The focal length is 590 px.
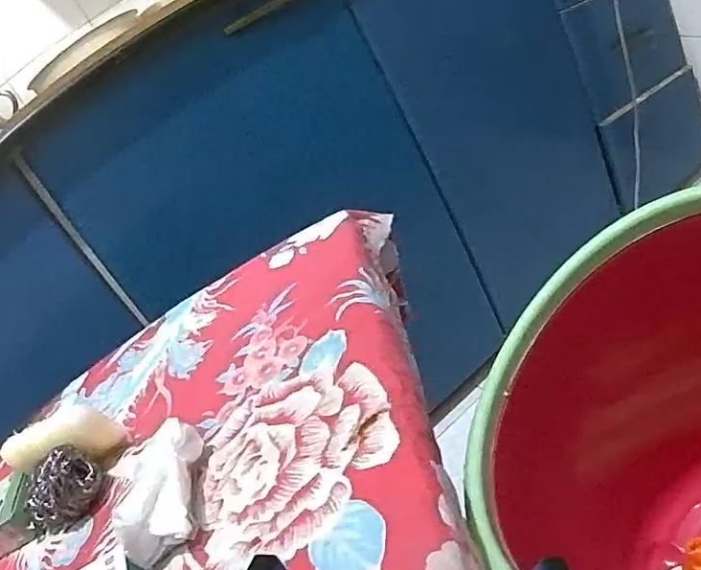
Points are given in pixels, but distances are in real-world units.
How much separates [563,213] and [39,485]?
3.222 feet

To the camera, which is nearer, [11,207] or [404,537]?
[404,537]

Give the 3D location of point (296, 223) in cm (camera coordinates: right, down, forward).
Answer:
(-7.5, -8.6, 81.4)

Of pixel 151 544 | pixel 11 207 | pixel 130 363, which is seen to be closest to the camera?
pixel 151 544

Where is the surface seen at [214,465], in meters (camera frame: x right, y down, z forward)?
(-0.070, 0.089, 0.284)

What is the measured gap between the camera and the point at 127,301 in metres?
0.725

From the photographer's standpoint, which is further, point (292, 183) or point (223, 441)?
point (292, 183)

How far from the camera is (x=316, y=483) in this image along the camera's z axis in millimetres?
235

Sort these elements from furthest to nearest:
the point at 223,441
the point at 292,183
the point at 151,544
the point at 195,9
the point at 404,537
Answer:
the point at 292,183 → the point at 195,9 → the point at 223,441 → the point at 151,544 → the point at 404,537

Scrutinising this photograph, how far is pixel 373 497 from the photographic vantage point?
0.691 feet

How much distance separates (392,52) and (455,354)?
0.516m

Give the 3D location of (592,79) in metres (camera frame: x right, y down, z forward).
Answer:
(0.441, -0.414, 1.017)

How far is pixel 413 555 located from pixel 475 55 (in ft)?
2.838

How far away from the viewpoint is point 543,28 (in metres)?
0.938

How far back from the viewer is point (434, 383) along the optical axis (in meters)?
0.992

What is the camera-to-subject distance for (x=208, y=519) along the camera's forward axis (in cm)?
25.3

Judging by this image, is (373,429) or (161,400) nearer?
(373,429)

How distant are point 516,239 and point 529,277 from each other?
8.2cm

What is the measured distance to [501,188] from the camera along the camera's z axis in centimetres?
97.2

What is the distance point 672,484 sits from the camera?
1.219ft

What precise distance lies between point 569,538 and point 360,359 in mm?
172

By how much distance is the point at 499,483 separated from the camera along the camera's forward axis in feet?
0.834

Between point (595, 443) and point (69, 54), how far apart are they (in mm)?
876
